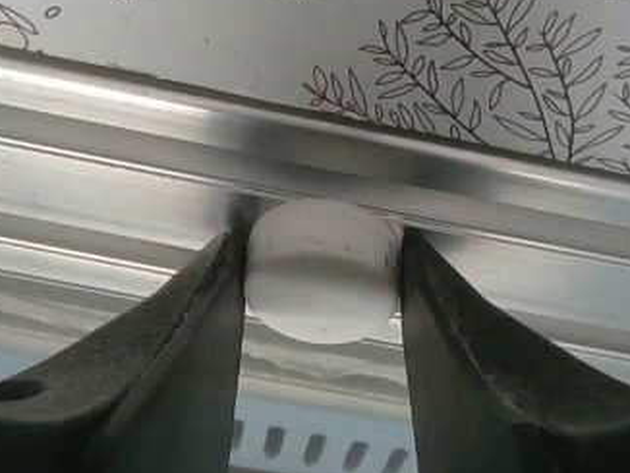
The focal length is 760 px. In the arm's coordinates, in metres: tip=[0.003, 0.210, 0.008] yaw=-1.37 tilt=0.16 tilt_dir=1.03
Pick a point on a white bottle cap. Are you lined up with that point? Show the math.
White bottle cap: at (325, 267)
Where the gripper would land: (321, 252)
Gap right in the picture ≈ 0.002 m
Gap up in the picture ≈ 0.006 m
Picture right, in the arm's axes = (cos(yaw), sin(yaw)) = (cos(-1.37), sin(-1.37)) = (0.199, -0.980)
Picture up, in the arm's axes = (-sin(yaw), cos(yaw)) = (0.980, 0.199)
Move = gap right × picture right + gap up × picture up = 0.002 × (0.199, -0.980) + 0.006 × (0.980, 0.199) = (0.006, -0.001) m
Goal = tip + move = (0.003, 0.210) + (0.006, -0.001) = (0.009, 0.209) m
Length of the move = √(0.006² + (-0.001)²) = 0.006 m
Lined up (within 0.02 m)? 0.006 < 0.02, so yes
